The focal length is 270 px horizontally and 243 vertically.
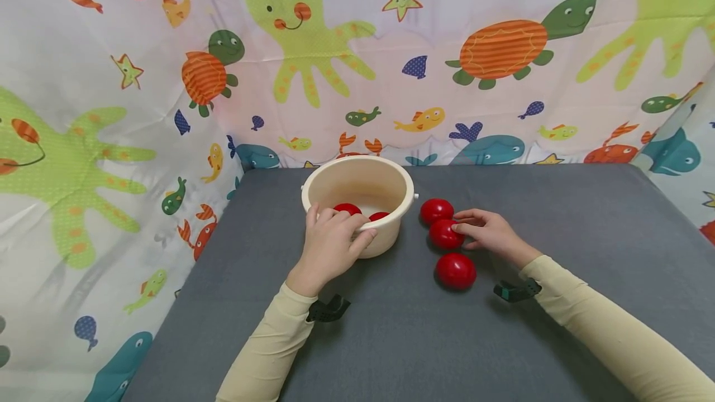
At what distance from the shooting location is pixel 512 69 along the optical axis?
52.6cm

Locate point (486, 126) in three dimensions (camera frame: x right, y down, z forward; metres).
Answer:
(0.302, -0.191, 0.626)

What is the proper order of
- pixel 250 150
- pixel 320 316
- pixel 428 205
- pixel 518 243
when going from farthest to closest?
pixel 250 150 → pixel 428 205 → pixel 518 243 → pixel 320 316

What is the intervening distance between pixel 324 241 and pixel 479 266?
32.5cm

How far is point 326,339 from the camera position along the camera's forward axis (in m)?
0.450

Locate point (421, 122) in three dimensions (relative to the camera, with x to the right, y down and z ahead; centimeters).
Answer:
(15.2, -20.3, 62.9)

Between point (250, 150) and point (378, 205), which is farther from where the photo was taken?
point (250, 150)

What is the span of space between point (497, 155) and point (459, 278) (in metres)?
0.396

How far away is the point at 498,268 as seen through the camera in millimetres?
501

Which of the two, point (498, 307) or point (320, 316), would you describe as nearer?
point (320, 316)

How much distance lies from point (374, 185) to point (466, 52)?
329 millimetres

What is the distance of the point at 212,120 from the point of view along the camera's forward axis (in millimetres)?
616

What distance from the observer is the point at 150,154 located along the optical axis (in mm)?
455

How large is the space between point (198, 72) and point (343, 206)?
43.1 cm

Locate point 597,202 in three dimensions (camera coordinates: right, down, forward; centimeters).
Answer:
(52.6, 0.4, 59.0)

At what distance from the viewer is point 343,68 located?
548 mm

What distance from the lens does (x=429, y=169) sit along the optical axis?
2.367 feet

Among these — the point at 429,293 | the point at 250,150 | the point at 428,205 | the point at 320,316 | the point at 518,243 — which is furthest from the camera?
the point at 250,150

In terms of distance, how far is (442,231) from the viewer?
0.523m

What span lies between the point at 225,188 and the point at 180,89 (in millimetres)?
259

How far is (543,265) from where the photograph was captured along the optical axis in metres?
0.384

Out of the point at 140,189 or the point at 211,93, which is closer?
the point at 140,189

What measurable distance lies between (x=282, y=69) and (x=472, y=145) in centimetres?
47.7
